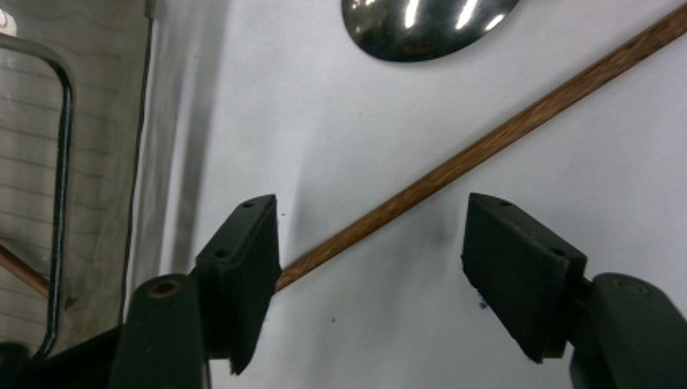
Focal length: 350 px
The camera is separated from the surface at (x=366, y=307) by 0.124 m.
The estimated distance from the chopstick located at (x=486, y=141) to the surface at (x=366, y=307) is 0.069 m.
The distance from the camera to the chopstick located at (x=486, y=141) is 0.110 m.
